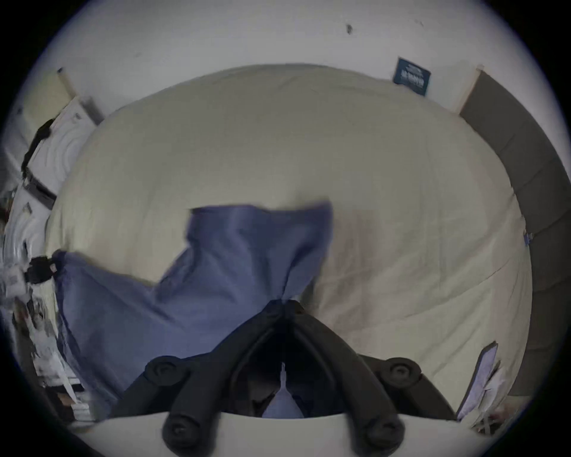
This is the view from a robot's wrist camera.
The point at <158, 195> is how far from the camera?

The point at <158, 195> sits about 207 mm away.

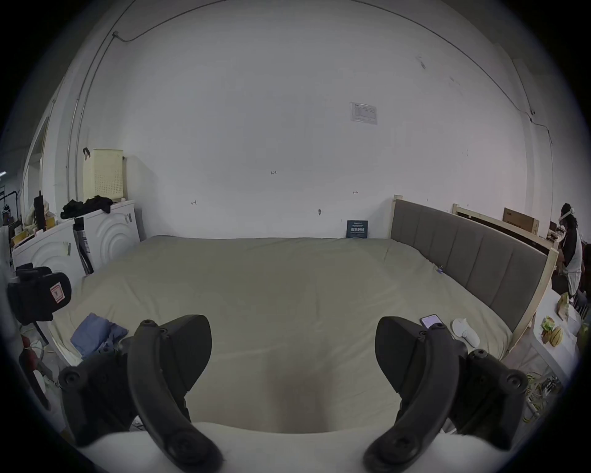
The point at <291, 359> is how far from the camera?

The point at <291, 359> sits about 363 mm away.

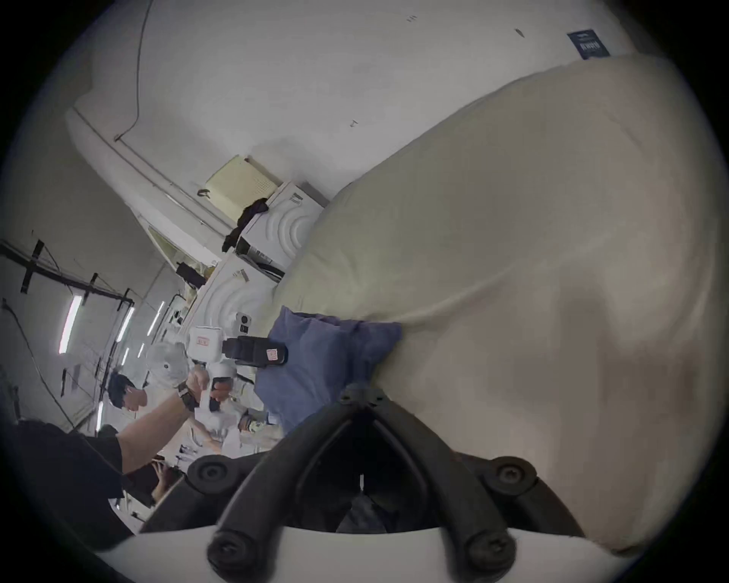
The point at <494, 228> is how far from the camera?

The point at <494, 228> sits about 217 mm away.

